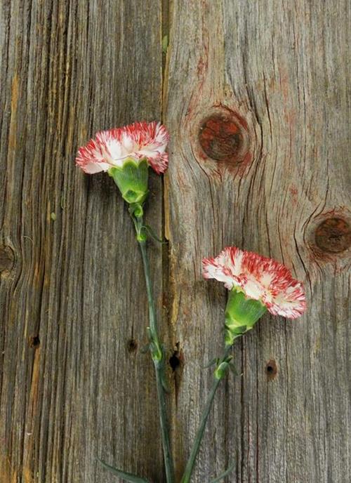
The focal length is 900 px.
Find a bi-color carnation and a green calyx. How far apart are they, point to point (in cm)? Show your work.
Bi-color carnation: at (258, 280), depth ≈ 49.3 cm
Green calyx: at (241, 314), depth ≈ 50.4 cm
Offset in the image plane ≈ 2.2 cm
Depth offset = 50.4 - 49.3 = 1.1 cm
Distance = sqrt(offset in the image plane^2 + depth offset^2) = sqrt(2.2^2 + 1.1^2) = 2.5 cm
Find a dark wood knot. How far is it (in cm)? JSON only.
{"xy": [224, 137], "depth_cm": 55.1}
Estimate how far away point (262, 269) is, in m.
0.49
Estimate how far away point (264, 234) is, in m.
0.55
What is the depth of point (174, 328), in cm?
53.9
